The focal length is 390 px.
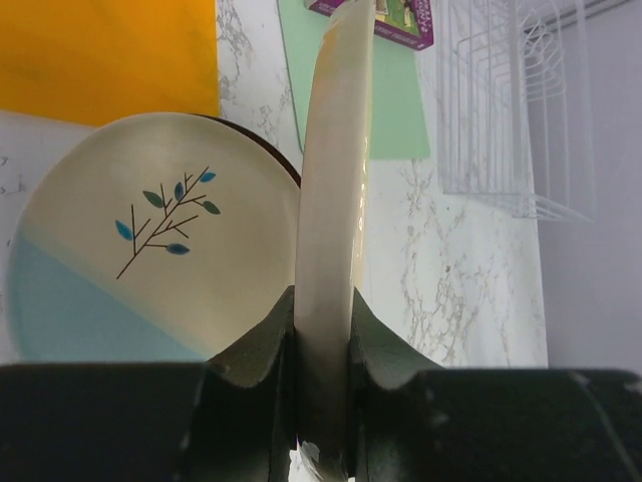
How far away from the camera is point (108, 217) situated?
206 millimetres

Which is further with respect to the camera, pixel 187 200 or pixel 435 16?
pixel 435 16

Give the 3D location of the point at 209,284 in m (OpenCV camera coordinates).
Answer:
(-0.074, 0.026, 0.247)

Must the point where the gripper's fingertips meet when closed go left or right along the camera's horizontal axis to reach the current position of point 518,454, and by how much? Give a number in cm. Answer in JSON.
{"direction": "right", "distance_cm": 1.6}

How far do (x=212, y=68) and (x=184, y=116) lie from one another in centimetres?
8.6

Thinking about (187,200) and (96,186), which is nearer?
(96,186)

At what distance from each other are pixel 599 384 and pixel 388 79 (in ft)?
1.56

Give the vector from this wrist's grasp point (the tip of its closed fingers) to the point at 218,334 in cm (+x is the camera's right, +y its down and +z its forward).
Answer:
(-6.7, 4.0, 9.9)

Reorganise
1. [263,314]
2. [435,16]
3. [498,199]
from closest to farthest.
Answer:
1. [263,314]
2. [435,16]
3. [498,199]

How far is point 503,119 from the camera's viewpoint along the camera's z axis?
682 mm

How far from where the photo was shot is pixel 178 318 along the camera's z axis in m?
0.23

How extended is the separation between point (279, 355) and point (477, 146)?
1.987ft

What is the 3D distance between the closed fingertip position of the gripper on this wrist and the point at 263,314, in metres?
0.14

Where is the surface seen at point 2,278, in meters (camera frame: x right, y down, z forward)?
(-0.175, 0.019, 0.210)

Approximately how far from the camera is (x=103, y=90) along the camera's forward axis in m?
0.25

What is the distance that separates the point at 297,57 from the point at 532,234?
59.2 cm

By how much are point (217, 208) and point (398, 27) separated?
12.77 inches

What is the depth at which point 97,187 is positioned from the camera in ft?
0.67

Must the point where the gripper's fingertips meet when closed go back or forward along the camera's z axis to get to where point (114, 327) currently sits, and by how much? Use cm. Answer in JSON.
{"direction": "forward", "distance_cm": 5.3}

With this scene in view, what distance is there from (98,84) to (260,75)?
0.13 m

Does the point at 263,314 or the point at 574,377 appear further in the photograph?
the point at 263,314

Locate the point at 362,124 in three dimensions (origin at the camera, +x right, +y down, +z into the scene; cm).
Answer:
(0.9, -2.8, 9.4)

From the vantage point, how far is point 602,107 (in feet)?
2.45

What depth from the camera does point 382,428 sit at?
2.10 inches

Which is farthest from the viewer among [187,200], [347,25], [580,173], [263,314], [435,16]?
[580,173]

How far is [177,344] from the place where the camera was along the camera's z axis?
0.743 feet

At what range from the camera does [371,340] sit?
3.51 inches
